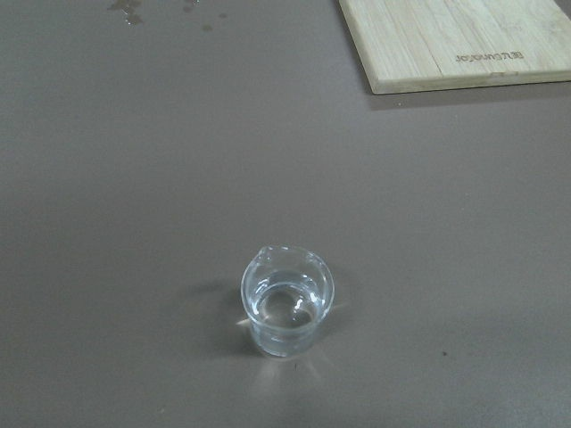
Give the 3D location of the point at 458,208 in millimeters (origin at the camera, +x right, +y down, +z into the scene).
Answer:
(135, -4, 325)

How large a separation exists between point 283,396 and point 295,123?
225mm

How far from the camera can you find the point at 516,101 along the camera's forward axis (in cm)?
39.4

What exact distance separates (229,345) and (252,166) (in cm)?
14.6

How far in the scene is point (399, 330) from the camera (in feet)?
0.890

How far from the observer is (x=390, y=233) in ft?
1.018

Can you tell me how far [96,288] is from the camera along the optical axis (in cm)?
27.7

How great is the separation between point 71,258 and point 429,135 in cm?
30.4

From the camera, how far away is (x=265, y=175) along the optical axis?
1.099ft

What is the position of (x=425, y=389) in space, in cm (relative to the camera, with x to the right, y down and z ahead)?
(8.5, 10.8, 25.2)

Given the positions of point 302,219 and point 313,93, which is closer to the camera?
point 302,219

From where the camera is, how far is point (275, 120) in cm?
36.8

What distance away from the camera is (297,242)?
303 mm

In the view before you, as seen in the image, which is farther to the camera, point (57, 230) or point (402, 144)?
point (402, 144)

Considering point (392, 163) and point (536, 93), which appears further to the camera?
point (536, 93)

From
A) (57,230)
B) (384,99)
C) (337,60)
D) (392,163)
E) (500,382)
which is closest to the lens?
(500,382)

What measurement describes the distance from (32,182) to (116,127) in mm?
79

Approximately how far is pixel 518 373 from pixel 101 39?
0.464 meters

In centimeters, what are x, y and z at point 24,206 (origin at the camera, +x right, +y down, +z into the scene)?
(-19.7, -0.5, 30.9)

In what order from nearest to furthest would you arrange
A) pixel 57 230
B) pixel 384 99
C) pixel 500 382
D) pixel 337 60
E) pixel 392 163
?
pixel 500 382, pixel 57 230, pixel 392 163, pixel 384 99, pixel 337 60

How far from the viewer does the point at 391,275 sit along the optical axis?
29.2 cm

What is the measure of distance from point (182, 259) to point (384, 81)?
242 mm

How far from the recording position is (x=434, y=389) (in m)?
0.252
